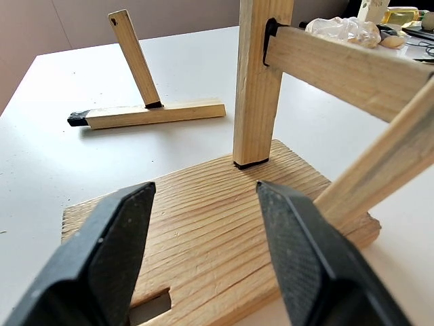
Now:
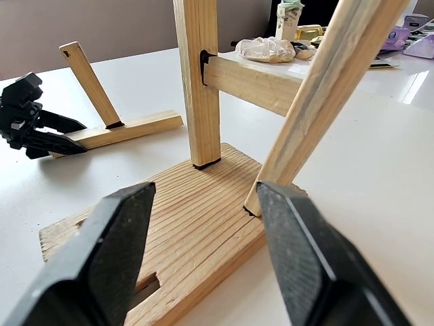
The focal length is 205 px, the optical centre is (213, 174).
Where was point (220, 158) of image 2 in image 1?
[267, 159]
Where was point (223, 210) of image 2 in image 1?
[261, 226]
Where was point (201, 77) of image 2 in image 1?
[262, 54]
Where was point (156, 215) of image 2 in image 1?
[182, 216]
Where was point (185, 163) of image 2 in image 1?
[225, 158]
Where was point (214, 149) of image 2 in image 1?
[263, 146]
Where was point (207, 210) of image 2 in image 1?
[241, 221]
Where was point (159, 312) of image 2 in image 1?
out of view
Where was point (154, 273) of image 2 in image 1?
[168, 288]
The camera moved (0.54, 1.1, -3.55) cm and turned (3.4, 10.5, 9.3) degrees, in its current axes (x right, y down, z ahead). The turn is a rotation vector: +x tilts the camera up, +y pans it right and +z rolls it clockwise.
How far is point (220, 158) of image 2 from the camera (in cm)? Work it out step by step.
Match in image 1: (267, 159)
Lens distortion: small
Without the rotation = (267, 159) rotated by (-3.4, -10.5, -9.3) degrees = (226, 166)
Disparity in y = 166 - 158 = 8 px, too small to triangulate
Estimated depth: about 25.0 cm
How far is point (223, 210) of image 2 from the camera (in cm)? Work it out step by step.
Match in image 1: (261, 226)
Lens distortion: small
Without the rotation = (261, 226) rotated by (-3.4, -10.5, -9.3) degrees = (232, 232)
Disparity in y = 232 - 210 = 22 px
Pixels from centre = 232 - 174 = 58 px
Depth = (focal length * move down - pixels from centre * move ahead) / disparity = (205 * 1.1 - 58 * (-3.55)) / 22 = (225.5 - (-205.9)) / 22 = 431.4 / 22 = 19.6 cm
